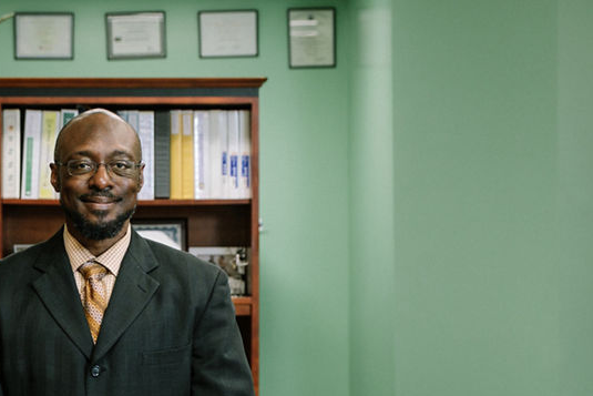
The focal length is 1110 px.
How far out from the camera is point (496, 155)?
4.80m

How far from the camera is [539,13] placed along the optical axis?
15.6ft

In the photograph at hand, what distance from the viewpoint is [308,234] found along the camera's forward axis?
5844mm

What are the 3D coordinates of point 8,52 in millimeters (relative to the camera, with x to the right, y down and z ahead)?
(-1479, -753, 5639)

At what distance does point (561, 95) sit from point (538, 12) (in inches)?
13.9

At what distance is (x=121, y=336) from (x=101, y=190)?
0.89ft

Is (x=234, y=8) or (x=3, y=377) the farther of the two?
(x=234, y=8)

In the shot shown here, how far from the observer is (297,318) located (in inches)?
229

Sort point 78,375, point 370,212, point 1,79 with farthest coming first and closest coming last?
point 370,212 → point 1,79 → point 78,375

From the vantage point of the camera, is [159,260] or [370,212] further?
[370,212]

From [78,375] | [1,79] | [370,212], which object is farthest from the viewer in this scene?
[370,212]

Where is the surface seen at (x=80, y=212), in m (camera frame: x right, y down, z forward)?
(-0.40, 0.03, 2.03)

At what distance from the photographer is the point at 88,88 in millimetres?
4366

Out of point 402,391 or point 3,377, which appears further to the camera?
point 402,391

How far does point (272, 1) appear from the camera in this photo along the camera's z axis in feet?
19.2

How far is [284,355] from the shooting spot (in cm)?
579

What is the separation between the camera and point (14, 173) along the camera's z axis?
14.2ft

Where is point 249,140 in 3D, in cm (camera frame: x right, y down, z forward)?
(-19, -23, 448)

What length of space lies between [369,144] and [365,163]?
132mm

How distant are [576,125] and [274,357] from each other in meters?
1.96

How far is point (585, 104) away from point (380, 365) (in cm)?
142

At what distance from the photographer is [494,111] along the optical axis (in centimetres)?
481

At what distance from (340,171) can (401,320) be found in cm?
125
